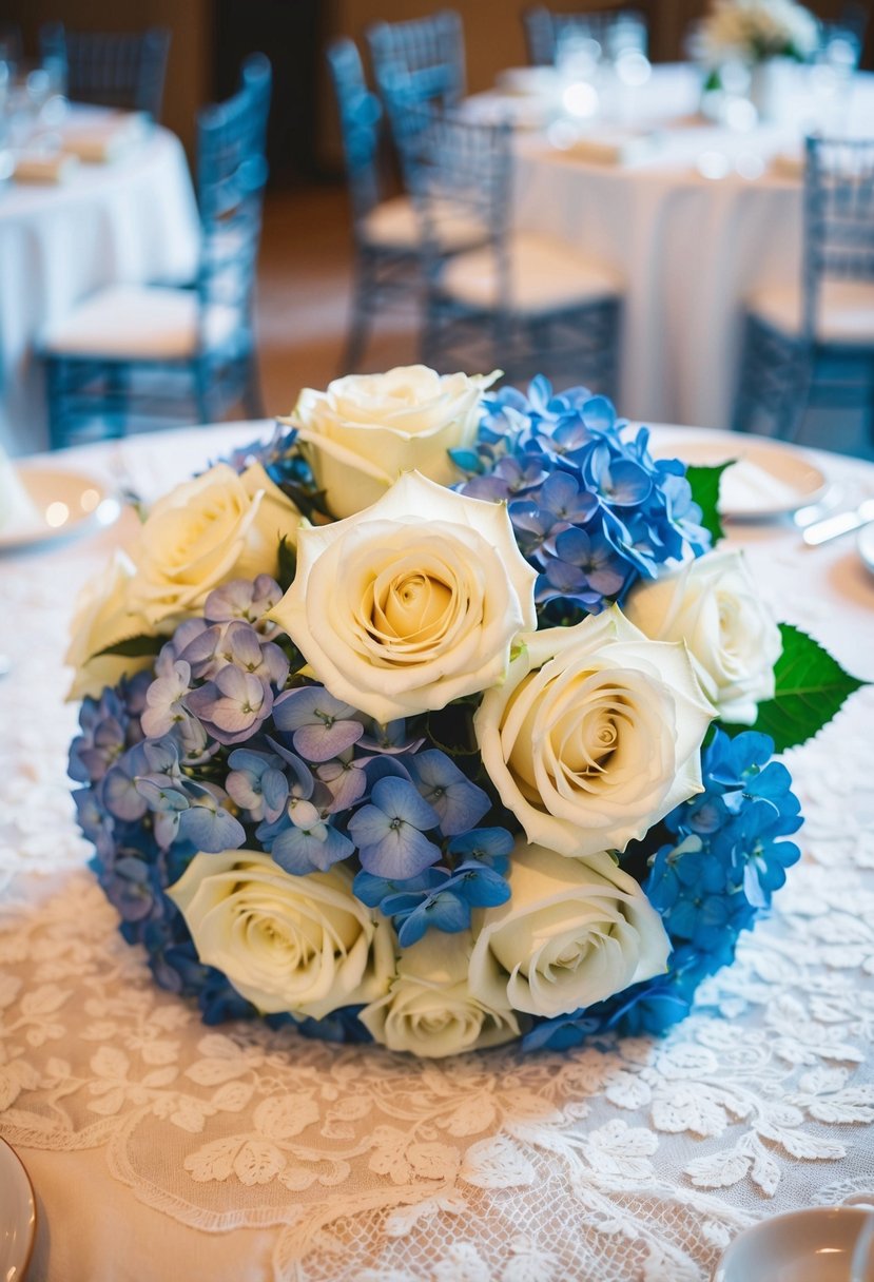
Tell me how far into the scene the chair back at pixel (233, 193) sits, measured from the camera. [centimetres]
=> Its depth is about 358.8 centimetres.
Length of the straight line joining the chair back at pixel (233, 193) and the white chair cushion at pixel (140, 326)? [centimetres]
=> About 33.8 centimetres apart.
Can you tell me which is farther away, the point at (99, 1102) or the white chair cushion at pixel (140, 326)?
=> The white chair cushion at pixel (140, 326).
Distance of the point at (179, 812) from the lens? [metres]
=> Roughly 1.461 metres from the viewpoint.
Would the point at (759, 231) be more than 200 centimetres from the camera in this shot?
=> yep
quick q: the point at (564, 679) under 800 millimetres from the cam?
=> nope
